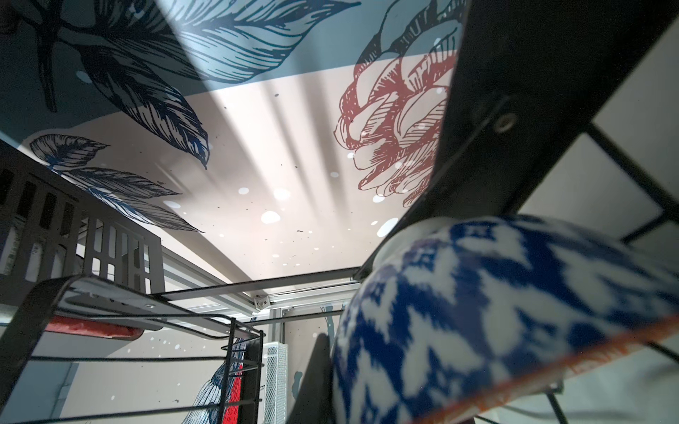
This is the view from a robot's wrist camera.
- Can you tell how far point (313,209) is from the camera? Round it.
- around 0.37 m
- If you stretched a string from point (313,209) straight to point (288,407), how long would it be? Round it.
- around 0.45 m
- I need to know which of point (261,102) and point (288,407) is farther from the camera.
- point (288,407)
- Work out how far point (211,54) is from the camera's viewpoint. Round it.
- around 0.19 m
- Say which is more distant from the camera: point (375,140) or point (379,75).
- point (375,140)
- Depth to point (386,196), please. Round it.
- around 0.35 m
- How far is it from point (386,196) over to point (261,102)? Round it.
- around 0.21 m
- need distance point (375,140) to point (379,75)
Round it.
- around 0.07 m
